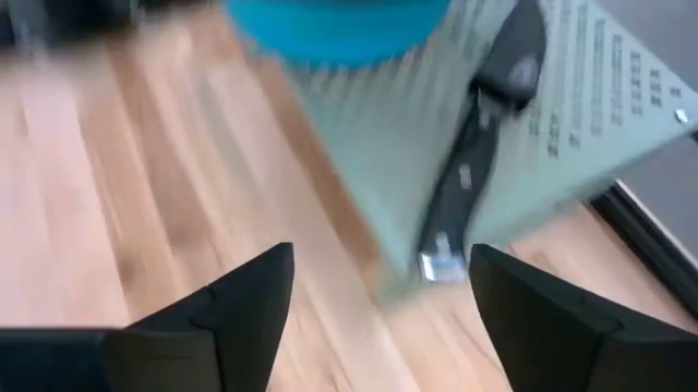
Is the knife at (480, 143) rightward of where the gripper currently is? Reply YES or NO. YES
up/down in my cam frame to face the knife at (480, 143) up
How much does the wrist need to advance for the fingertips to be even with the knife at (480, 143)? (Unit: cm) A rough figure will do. 8 cm
